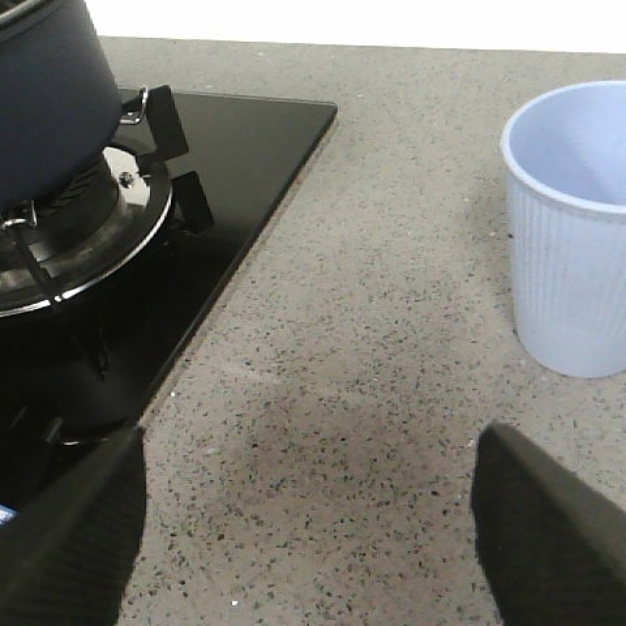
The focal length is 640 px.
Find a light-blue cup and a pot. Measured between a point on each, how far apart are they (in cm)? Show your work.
Light-blue cup: pixel (618, 163), depth ≈ 27.1 cm
Pot: pixel (7, 97), depth ≈ 30.0 cm
Gap across the image ≈ 27.4 cm
Depth gap = 30.0 - 27.1 = 2.9 cm
Straight-line distance = √(gap across the image² + depth gap²) = √(27.4² + 2.9²) = 27.6 cm
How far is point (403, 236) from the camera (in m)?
0.375
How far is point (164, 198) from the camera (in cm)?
41.4
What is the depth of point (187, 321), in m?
0.344
